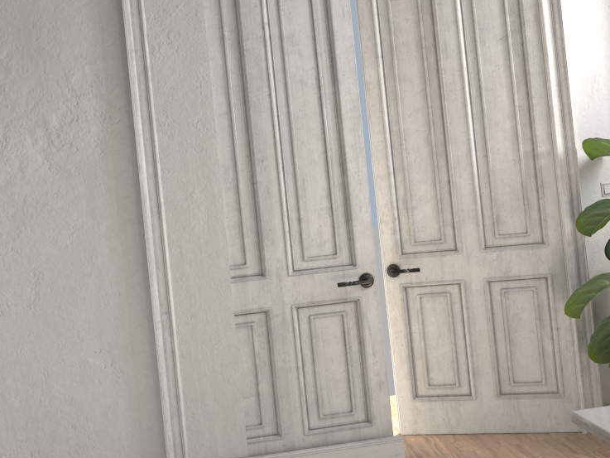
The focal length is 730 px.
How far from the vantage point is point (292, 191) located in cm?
396

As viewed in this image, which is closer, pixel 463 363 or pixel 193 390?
pixel 193 390

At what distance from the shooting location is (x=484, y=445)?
4079mm

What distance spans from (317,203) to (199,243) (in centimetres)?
66

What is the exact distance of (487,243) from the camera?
166 inches

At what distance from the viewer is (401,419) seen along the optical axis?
4.42 metres

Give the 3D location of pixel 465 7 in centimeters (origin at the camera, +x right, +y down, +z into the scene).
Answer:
(93, -129, 419)

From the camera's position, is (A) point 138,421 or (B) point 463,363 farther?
(B) point 463,363

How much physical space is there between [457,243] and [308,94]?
4.06 feet

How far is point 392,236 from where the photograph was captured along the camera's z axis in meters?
4.37

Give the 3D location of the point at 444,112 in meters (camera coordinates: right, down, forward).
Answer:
(0.82, -0.68, 4.24)

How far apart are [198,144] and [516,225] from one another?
6.08 ft

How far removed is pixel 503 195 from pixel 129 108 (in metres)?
2.13

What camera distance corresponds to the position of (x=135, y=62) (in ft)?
12.5

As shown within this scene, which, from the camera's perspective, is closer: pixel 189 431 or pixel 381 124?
pixel 189 431

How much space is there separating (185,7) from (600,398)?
3105 millimetres

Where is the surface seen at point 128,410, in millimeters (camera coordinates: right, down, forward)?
(-906, 932, 3853)

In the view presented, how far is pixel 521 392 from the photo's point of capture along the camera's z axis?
4.22 m

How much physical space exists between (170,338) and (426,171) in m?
1.74

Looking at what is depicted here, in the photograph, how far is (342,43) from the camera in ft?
13.0

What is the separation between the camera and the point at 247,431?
13.0 ft
